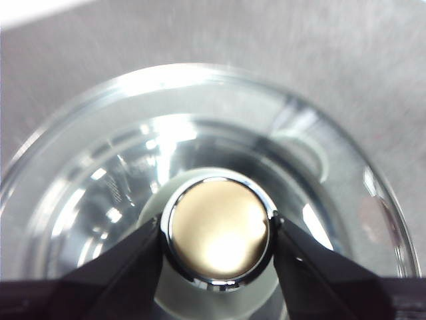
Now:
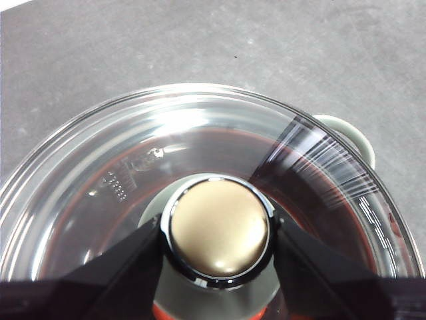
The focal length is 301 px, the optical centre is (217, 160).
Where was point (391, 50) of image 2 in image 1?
[348, 81]
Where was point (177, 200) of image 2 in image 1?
moved
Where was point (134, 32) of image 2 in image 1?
[126, 58]
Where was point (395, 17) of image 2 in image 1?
[352, 53]
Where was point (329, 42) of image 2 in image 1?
[296, 73]
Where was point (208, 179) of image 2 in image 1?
moved
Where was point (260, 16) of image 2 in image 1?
[237, 48]
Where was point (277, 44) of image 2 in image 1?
[252, 73]
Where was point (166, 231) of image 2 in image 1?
moved
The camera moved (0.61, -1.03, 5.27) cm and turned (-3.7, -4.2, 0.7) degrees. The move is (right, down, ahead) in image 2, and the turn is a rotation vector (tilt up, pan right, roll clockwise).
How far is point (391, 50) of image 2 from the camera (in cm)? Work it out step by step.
In image 1: (348, 81)
Lens distortion: small
Corrected for the turn = (348, 81) rotated by (3.7, 4.2, -0.7) degrees = (377, 55)
Shift in x = 377 - 391 = -14 px
Pixels from centre = 377 - 217 = 160 px
Depth = (focal length * move right - pixels from centre * move ahead) / shift = (301 * 0.61 - 160 * 5.27) / (-14) = (183.61 - 843.2) / (-14) = -659.59 / (-14) = 47.1 cm
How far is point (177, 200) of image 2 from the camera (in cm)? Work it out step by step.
In image 1: it moved, so can't triangulate
Depth ~ 11.9 cm
